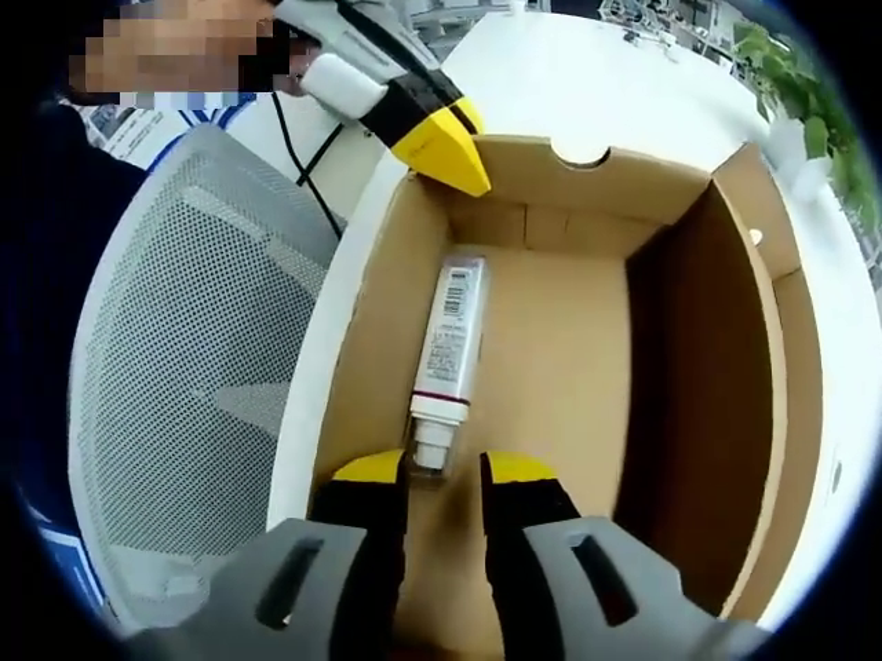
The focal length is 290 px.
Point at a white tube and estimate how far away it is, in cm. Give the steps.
Position in the image: (448, 358)
Edge pixels: (420, 356), (476, 366)
Span in the image = sqrt((476 - 420)**2 + (366 - 356)**2) = 57 px
True span ~ 2.8 cm
Depth = focal length * true span / span in the image = 290 * 2.8 / 57 = 14.2 cm
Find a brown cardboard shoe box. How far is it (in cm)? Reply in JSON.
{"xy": [651, 364], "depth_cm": 13.9}
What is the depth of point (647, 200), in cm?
11.2
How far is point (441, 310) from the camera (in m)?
0.148
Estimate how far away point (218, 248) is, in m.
0.167
